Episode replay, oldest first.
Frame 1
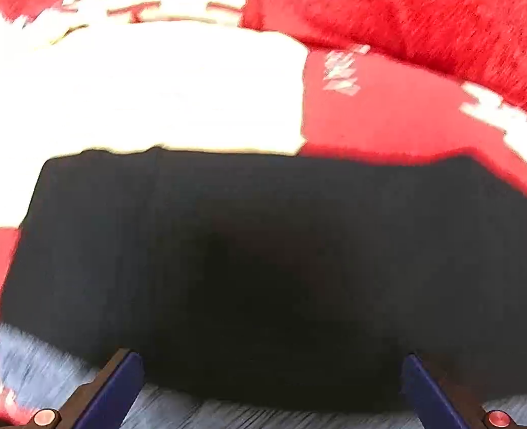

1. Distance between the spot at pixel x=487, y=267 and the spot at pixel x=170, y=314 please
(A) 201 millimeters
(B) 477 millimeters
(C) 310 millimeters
A
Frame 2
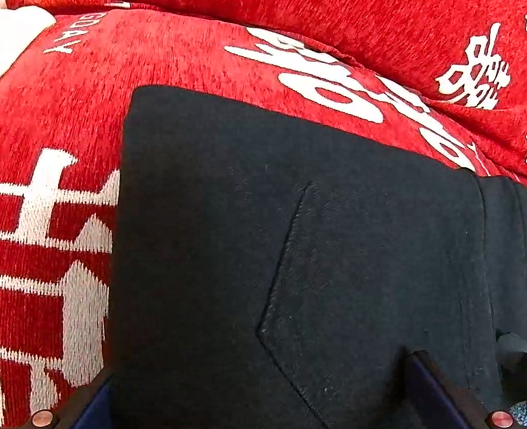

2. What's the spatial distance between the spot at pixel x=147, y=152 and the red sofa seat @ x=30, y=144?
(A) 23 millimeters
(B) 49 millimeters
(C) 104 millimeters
C
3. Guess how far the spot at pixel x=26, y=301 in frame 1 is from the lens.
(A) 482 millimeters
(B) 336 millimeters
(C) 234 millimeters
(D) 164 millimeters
D
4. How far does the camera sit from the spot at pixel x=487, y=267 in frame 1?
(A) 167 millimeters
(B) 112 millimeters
A
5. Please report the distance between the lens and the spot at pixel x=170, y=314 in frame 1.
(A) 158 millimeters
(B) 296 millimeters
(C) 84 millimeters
A
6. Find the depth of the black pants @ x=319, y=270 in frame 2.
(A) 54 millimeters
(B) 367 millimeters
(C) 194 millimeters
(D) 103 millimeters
D
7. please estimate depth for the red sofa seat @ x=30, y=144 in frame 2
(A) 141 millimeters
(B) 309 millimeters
A
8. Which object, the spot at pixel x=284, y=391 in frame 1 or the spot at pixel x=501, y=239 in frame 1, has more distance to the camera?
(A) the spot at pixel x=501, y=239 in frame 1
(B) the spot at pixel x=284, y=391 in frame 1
A
